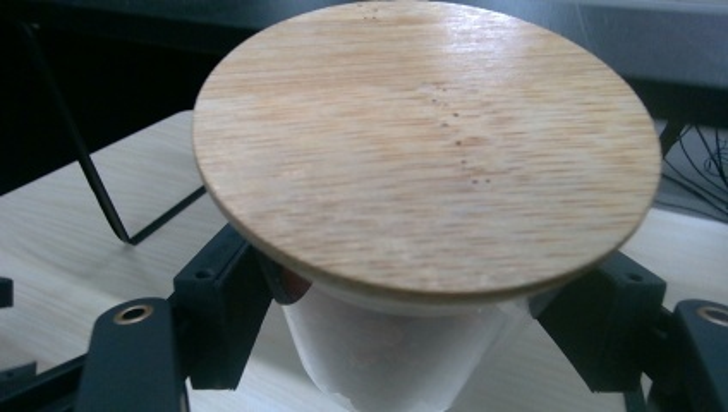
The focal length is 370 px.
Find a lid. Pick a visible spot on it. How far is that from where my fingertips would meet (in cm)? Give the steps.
Where the fingertips would meet: pixel (392, 234), depth ≈ 11.2 cm
Lid: pixel (424, 143), depth ≈ 6.2 cm
Ahead = object depth - fingertip depth = 6.2 - 11.2 = -5.0 cm
Right of the fingertips ≈ 0.1 cm
Down from the fingertips ≈ -1.9 cm
Total distance = sqrt(ahead^2 + right^2 + down^2) = sqrt((-5.0)^2 + 0.1^2 + (-1.9)^2) = 5.3 cm
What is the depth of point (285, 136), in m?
0.061
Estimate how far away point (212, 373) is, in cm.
7.5
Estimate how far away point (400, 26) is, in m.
0.087
